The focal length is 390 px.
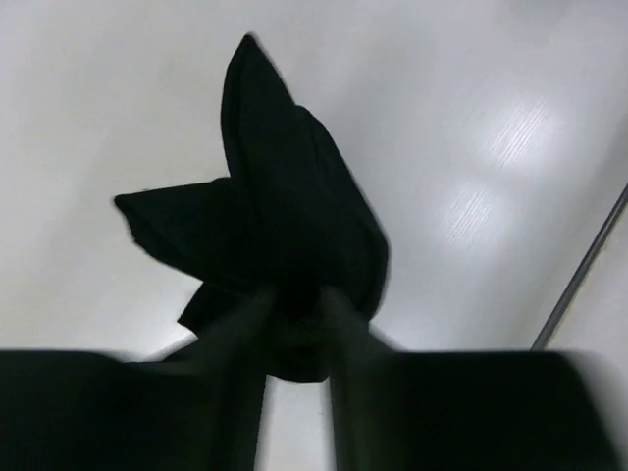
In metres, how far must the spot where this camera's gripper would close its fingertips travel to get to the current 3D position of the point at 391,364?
0.116

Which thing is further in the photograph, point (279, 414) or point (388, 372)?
point (279, 414)

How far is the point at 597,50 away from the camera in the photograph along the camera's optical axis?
44.8 centimetres

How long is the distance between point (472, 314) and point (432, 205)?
13.0 centimetres

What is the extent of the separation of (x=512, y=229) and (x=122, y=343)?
1.435 feet

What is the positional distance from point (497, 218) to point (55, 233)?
467mm

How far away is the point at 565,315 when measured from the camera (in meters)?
0.438

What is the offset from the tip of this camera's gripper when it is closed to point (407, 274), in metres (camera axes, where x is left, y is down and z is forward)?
(-0.108, 0.022, 0.271)

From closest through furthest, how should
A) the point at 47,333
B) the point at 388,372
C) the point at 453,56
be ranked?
the point at 388,372, the point at 47,333, the point at 453,56

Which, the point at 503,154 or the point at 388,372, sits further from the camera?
the point at 503,154

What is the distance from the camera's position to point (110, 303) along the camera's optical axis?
38.3 centimetres

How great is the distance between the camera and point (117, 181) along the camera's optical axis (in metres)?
0.384

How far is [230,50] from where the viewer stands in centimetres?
39.7

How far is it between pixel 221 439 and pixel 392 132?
399 millimetres

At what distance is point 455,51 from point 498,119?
0.090m

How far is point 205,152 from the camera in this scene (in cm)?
39.4

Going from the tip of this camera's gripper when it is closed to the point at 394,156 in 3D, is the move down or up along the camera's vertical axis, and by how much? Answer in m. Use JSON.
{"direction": "up", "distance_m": 0.106}

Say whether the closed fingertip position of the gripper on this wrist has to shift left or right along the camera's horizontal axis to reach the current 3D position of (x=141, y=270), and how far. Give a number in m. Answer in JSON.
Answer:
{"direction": "left", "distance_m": 0.167}

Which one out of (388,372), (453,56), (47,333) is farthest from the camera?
(453,56)

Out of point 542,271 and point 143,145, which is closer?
point 143,145

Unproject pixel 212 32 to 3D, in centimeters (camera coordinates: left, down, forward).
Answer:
(10.5, -21.3, 39.5)

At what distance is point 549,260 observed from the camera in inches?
17.36

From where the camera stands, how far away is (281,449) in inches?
15.90

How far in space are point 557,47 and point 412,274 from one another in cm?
31.5

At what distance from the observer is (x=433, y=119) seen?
424mm

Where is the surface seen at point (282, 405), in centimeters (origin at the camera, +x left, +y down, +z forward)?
(3.4, 17.5, 40.4)

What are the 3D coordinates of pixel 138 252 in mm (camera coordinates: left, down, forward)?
(176, 14, 386)
